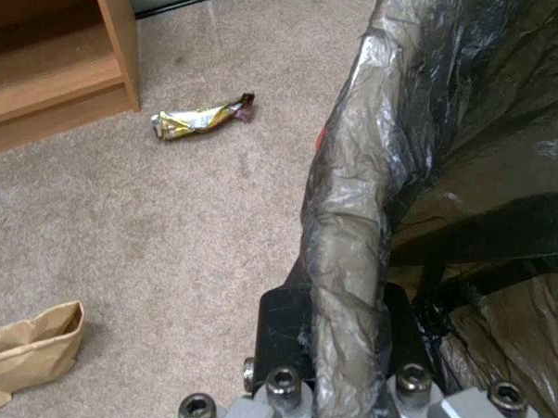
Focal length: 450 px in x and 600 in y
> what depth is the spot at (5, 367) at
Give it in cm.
63.1
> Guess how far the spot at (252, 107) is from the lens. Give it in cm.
96.0
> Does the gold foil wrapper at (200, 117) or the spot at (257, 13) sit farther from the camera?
spot at (257, 13)
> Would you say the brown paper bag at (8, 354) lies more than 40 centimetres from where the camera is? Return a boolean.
True
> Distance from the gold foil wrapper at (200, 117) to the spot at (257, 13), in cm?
33.6
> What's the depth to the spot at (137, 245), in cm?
79.6
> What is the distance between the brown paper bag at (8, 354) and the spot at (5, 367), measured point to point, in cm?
1.7
